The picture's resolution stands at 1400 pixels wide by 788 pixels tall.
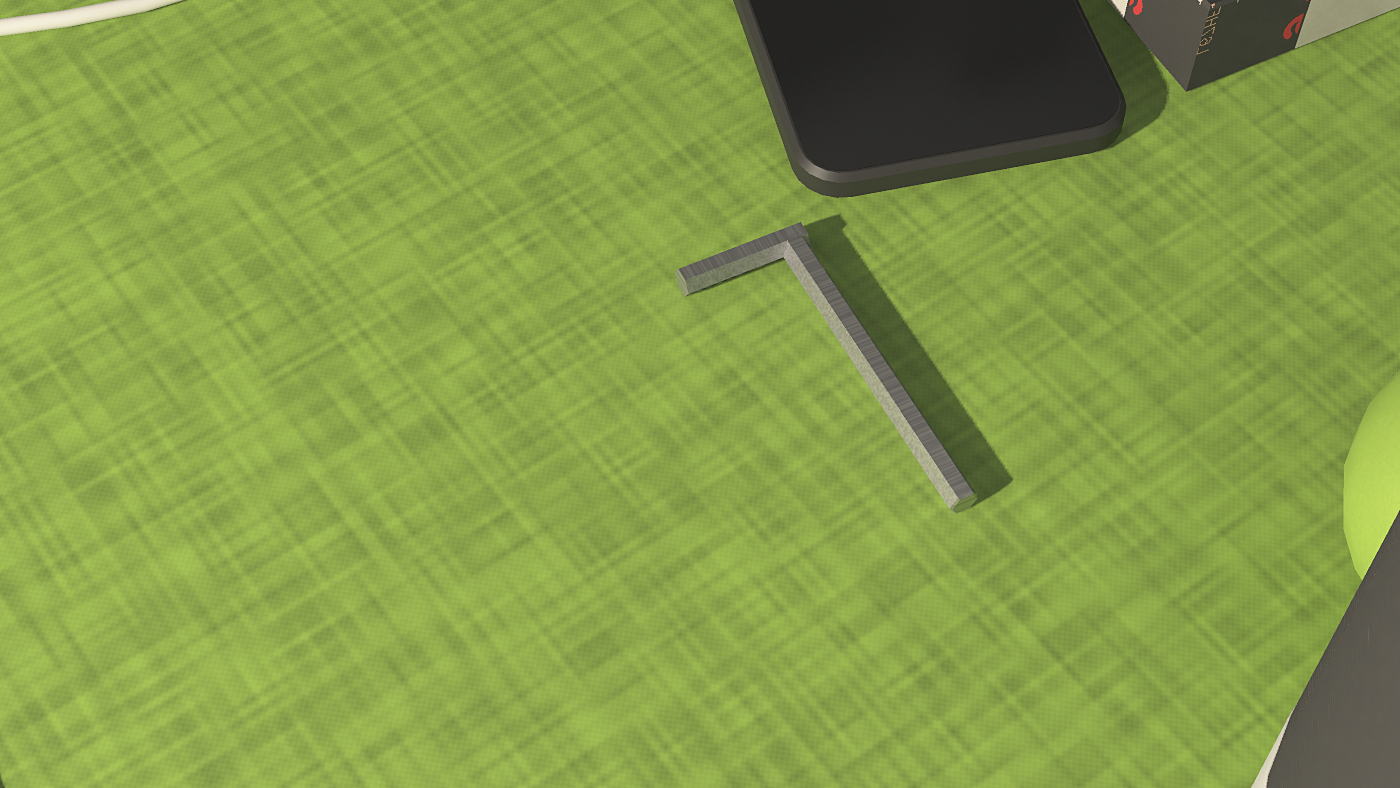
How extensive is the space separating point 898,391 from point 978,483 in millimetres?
24

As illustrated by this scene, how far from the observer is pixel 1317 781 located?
188 mm

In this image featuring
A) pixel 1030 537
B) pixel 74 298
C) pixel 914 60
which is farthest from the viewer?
pixel 914 60

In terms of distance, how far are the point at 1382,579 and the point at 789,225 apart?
0.28 meters

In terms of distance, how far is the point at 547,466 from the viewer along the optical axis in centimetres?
41.9

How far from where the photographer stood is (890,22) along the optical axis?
0.48 metres

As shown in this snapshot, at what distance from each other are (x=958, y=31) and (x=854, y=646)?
0.509 feet

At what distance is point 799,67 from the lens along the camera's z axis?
1.542ft

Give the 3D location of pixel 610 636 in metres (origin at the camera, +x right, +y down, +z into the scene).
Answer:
(-0.017, 0.046, 0.397)

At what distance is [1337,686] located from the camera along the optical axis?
18.6 cm

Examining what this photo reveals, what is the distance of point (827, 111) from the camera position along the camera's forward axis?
46.3 centimetres

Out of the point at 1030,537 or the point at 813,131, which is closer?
the point at 1030,537

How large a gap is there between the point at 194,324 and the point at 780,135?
133 mm

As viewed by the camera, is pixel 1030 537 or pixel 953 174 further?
pixel 953 174

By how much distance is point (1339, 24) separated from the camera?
0.49 m

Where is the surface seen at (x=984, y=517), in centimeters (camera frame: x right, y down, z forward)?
(5.6, 2.4, 41.3)

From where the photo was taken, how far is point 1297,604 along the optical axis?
15.84 inches
